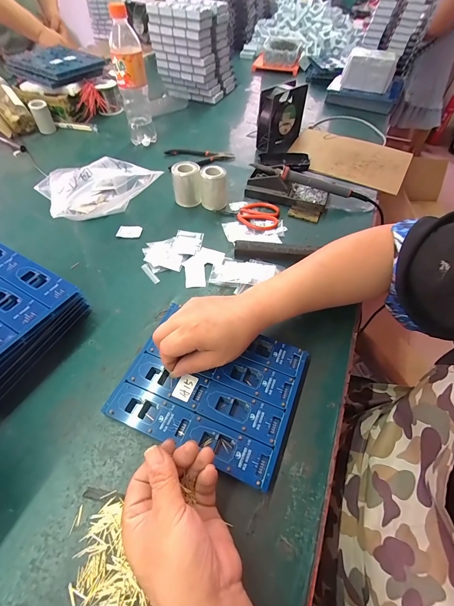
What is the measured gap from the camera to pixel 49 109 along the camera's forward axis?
73.8 cm

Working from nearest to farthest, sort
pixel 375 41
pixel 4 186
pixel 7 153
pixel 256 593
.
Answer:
pixel 256 593, pixel 4 186, pixel 7 153, pixel 375 41

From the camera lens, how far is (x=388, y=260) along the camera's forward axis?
1.131ft

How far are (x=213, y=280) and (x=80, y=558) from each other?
0.342m

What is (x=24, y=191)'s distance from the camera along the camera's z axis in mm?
591

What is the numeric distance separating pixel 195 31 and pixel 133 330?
0.806 m

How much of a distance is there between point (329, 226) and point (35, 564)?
0.585 metres

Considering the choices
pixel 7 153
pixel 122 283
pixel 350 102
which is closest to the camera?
pixel 122 283

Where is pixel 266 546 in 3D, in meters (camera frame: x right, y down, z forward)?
(0.037, 0.222, 0.264)

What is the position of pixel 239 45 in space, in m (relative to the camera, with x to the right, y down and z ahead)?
(0.051, -1.036, 1.192)

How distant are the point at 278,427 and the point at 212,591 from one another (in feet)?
0.489

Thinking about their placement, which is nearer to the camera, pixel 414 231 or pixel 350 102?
pixel 414 231

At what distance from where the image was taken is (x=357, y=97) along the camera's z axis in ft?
2.745

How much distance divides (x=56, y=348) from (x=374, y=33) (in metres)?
1.411

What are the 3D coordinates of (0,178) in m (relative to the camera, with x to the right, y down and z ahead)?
(-0.480, -0.262, 0.629)

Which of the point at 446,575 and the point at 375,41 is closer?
the point at 446,575

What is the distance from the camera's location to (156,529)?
213 millimetres

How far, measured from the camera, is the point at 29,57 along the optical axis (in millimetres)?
764

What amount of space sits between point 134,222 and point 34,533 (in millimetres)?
447

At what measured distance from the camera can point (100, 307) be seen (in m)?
0.424

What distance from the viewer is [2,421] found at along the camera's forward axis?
0.327 m

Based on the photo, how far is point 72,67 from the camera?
0.721 metres

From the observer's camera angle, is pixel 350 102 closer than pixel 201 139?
No
